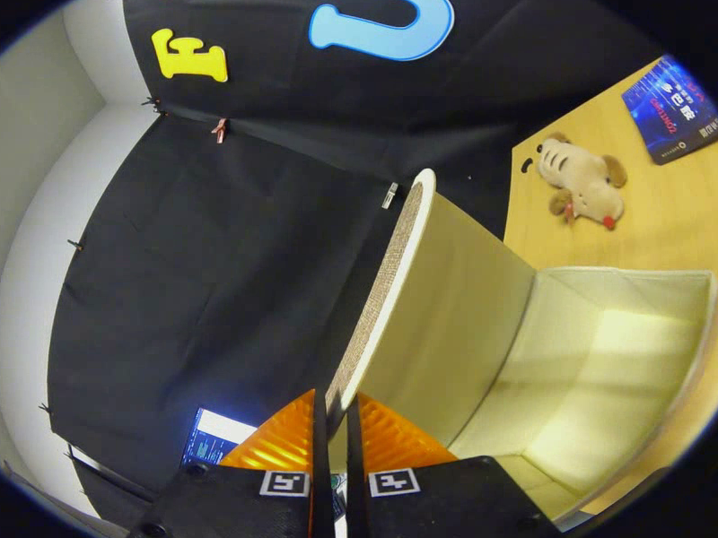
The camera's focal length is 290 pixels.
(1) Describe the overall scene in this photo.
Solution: A gripper with orange fingers is holding the edge of an open cream-lined fabric box on a light wooden table. A small plush animal and a dark blue printed item lie on the table nearby. Black cloth hangs behind them, with colourful letters attached to it.
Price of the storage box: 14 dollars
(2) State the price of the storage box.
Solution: 14 dollars
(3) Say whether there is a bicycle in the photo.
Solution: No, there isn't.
(4) What distance is the lit screen seen at (214,436) from the camera at? Tell me briefly.
Solution: About 67.8cm from the camera.
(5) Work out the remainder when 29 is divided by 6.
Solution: 5
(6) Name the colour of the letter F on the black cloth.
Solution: The letter F is yellow.
